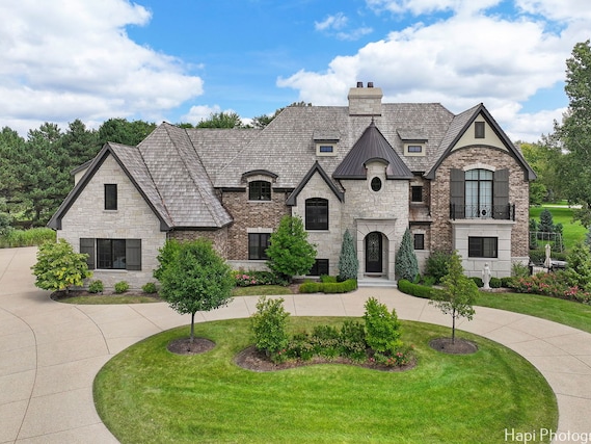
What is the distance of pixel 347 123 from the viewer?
94.3ft

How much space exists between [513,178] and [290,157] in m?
14.7

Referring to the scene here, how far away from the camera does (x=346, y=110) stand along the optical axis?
97.1 feet

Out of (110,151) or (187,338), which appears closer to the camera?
(187,338)

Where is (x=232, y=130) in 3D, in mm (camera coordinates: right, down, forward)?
(-4838, -6984, 29508)

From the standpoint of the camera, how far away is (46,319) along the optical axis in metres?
17.3

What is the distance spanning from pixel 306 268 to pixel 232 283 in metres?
9.40

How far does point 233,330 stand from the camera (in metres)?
15.9

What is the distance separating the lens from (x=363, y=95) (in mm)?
29114

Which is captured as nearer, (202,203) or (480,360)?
(480,360)

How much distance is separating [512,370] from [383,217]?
41.8 feet

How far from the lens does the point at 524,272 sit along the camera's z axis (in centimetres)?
2377

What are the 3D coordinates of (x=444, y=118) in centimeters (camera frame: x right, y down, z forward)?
(1093, -765, 2847)

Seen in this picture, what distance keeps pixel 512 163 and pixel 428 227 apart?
671 cm

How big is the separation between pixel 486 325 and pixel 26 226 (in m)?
51.2

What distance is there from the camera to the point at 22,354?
44.4ft

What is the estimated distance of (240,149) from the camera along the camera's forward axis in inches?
1116

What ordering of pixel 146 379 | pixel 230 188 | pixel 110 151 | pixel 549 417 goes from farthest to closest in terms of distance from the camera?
pixel 230 188
pixel 110 151
pixel 146 379
pixel 549 417

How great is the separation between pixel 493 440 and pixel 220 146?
968 inches

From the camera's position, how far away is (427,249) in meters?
25.8

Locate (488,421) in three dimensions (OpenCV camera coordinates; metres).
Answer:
(4.76, 4.91, 9.52)

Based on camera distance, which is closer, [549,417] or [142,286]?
[549,417]

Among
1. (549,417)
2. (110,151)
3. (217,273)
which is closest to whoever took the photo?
(549,417)
